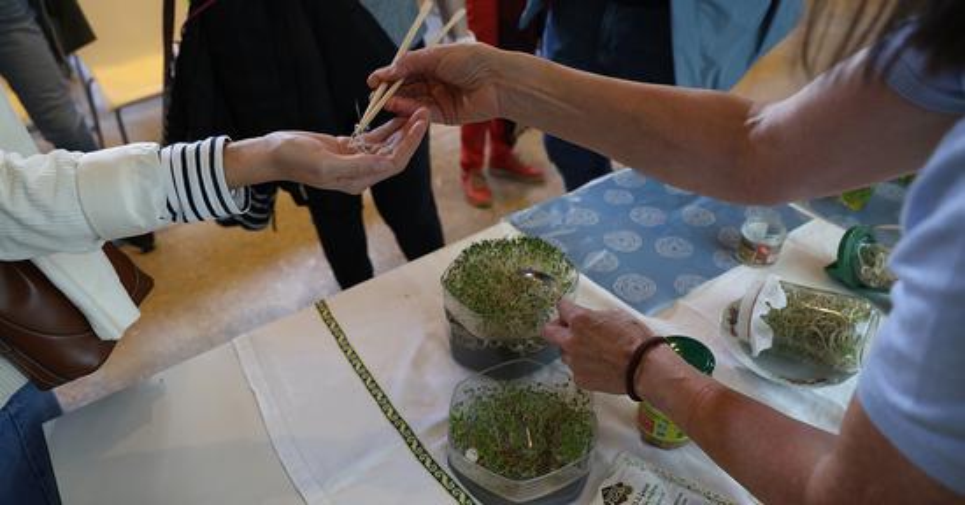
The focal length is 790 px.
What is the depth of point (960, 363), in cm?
55.2
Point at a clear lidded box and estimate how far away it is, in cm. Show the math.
Pixel: (800, 332)
Endpoints: (721, 323), (871, 339)
Span in pixels = sqrt((871 - 721)^2 + (339 - 323)^2) = 151 px
Real span: about 17.5 cm
Depth = focal length * real span / span in pixels = 790 * 17.5 / 151 = 91.6 cm
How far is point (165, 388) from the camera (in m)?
0.94
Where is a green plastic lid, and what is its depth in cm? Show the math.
Pixel: (851, 260)
Endpoints: (853, 227), (853, 290)
Span in pixels = 290 - 227 = 63 px
Real span: about 8.3 cm
Depth = focal length * real span / span in pixels = 790 * 8.3 / 63 = 104.1 cm
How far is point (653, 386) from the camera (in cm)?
79.6
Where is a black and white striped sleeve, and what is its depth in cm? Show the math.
Pixel: (200, 183)
Endpoints: (176, 144), (221, 216)
Span in pixels = sqrt((221 - 176)^2 + (216 - 144)^2) = 85 px
Real span: about 9.2 cm
Depth = focal length * real span / span in pixels = 790 * 9.2 / 85 = 85.5 cm
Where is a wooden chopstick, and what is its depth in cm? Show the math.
Pixel: (399, 83)
Endpoints: (357, 130), (464, 9)
Span in pixels = sqrt((464 - 357)^2 + (130 - 9)^2) = 162 px
Real span: about 20.6 cm
Depth = focal length * real span / span in pixels = 790 * 20.6 / 162 = 100.5 cm
